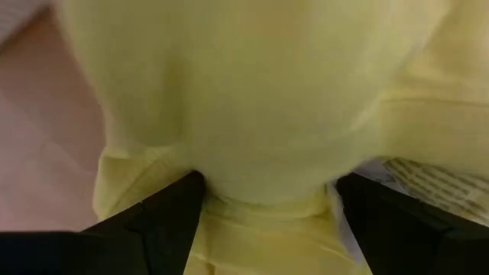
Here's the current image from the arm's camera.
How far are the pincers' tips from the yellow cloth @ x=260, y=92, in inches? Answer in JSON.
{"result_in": 1.6}
